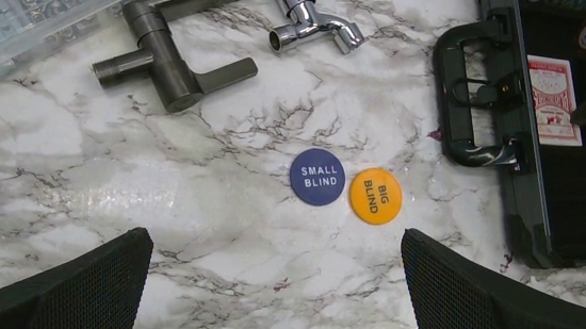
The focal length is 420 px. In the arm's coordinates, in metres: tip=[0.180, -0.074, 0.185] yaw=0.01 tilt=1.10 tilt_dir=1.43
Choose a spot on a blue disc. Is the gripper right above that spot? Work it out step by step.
Blue disc: pixel (318, 174)
Spot straight below the gripper: (219, 256)
Error right in the image ≈ 0.079 m
Error up in the image ≈ 0.067 m
Image right, in the arm's axes = (cos(yaw), sin(yaw)) = (cos(0.01), sin(0.01)) = (1.000, 0.010)
Image up, in the arm's axes = (-sin(yaw), cos(yaw)) = (-0.010, 1.000)
Move = error right × image right + error up × image up = 0.079 × (1.000, 0.010) + 0.067 × (-0.010, 1.000) = (0.078, 0.068) m
Target = tip + move = (0.180, -0.074) + (0.078, 0.068) = (0.258, -0.006) m
Distance to move = √(0.078² + 0.068²) = 0.103 m
Lined up (within 0.02 m)? 0.103 ≥ 0.02, so no
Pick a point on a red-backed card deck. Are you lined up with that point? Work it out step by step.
Red-backed card deck: pixel (550, 73)
Spot straight below the gripper: (219, 256)
Error right in the image ≈ 0.316 m
Error up in the image ≈ 0.178 m
Image right, in the arm's axes = (cos(yaw), sin(yaw)) = (cos(0.01), sin(0.01)) = (1.000, 0.010)
Image up, in the arm's axes = (-sin(yaw), cos(yaw)) = (-0.010, 1.000)
Move = error right × image right + error up × image up = 0.316 × (1.000, 0.010) + 0.178 × (-0.010, 1.000) = (0.314, 0.181) m
Target = tip + move = (0.180, -0.074) + (0.314, 0.181) = (0.494, 0.107) m
Distance to move = √(0.314² + 0.181²) = 0.362 m
Lined up (within 0.02 m)? 0.362 ≥ 0.02, so no
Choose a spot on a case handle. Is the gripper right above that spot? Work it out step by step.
Case handle: pixel (455, 104)
Spot straight below the gripper: (219, 256)
Error right in the image ≈ 0.206 m
Error up in the image ≈ 0.136 m
Image right, in the arm's axes = (cos(yaw), sin(yaw)) = (cos(0.01), sin(0.01)) = (1.000, 0.010)
Image up, in the arm's axes = (-sin(yaw), cos(yaw)) = (-0.010, 1.000)
Move = error right × image right + error up × image up = 0.206 × (1.000, 0.010) + 0.136 × (-0.010, 1.000) = (0.205, 0.138) m
Target = tip + move = (0.180, -0.074) + (0.205, 0.138) = (0.385, 0.064) m
Distance to move = √(0.205² + 0.138²) = 0.247 m
Lined up (within 0.02 m)? 0.247 ≥ 0.02, so no
